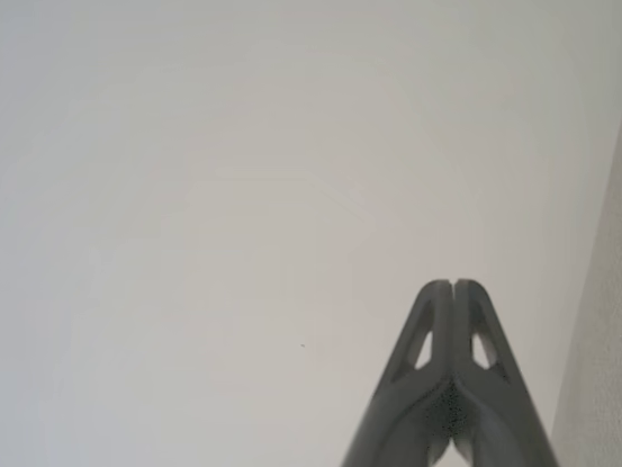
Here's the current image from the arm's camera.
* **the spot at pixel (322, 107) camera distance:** 55.2 centimetres
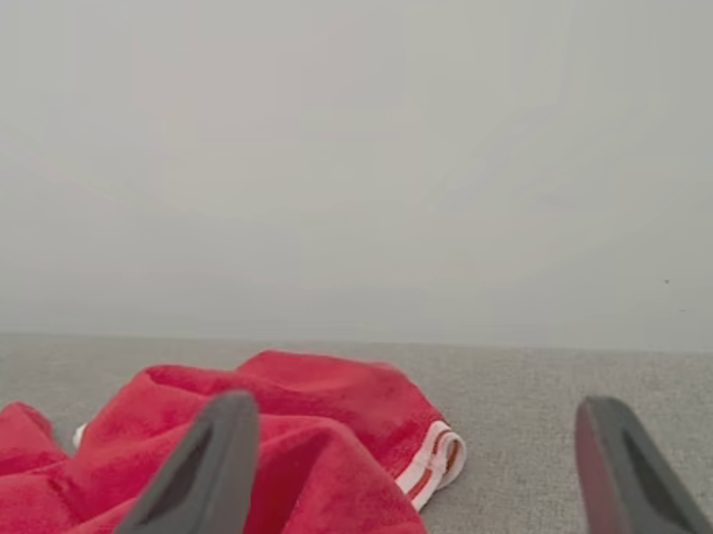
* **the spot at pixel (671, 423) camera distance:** 33.1 centimetres
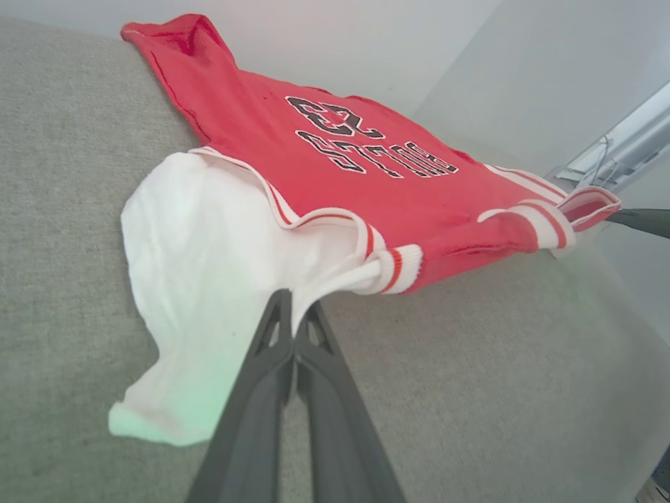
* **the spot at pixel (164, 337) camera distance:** 14.8 centimetres
